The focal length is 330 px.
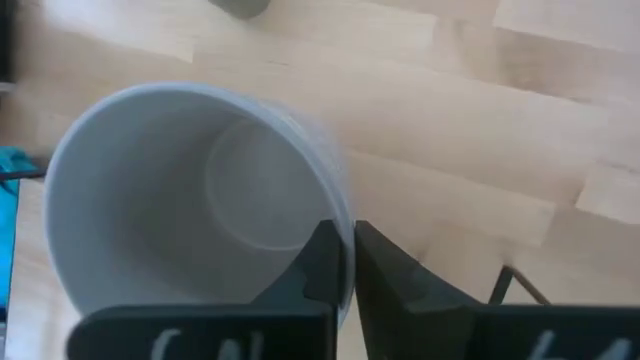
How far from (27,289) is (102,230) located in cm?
20.9

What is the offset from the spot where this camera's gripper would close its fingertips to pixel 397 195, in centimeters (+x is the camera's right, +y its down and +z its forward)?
(7.0, -0.3, 22.9)

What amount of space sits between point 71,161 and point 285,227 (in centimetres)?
9.5

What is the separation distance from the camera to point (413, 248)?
1.137 feet

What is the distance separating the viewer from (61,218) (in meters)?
0.112

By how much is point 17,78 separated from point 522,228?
0.606 m

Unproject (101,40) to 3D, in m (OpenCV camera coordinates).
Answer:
(-0.250, -0.160, 0.370)

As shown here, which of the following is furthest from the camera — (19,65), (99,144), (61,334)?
(19,65)

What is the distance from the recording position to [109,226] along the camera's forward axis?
0.129m

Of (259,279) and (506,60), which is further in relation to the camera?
(506,60)

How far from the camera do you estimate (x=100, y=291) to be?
11.9 centimetres

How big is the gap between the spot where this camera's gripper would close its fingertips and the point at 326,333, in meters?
0.060

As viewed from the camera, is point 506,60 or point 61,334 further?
point 506,60

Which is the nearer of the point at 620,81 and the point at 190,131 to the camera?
the point at 190,131

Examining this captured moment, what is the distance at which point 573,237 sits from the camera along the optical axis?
1.037 feet

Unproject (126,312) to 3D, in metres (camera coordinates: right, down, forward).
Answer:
(-0.022, 0.015, 0.037)

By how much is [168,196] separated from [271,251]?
0.189ft

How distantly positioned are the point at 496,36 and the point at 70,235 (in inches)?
13.58

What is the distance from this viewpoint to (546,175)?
311mm

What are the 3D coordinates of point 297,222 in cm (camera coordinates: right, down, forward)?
(-1.1, 2.2, 16.8)

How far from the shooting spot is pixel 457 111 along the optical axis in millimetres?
313

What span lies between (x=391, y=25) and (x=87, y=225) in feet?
0.969

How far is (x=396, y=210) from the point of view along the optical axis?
1.120 ft

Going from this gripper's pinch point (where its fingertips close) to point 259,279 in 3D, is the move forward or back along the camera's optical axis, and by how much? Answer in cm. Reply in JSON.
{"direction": "forward", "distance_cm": 4.9}

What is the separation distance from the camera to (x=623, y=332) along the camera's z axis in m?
0.034

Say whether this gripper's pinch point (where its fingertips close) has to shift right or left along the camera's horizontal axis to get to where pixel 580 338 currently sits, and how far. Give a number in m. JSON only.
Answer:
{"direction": "right", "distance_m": 0.018}

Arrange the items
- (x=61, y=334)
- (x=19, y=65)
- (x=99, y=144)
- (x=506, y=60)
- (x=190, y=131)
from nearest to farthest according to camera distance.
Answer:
(x=99, y=144) < (x=190, y=131) < (x=61, y=334) < (x=506, y=60) < (x=19, y=65)
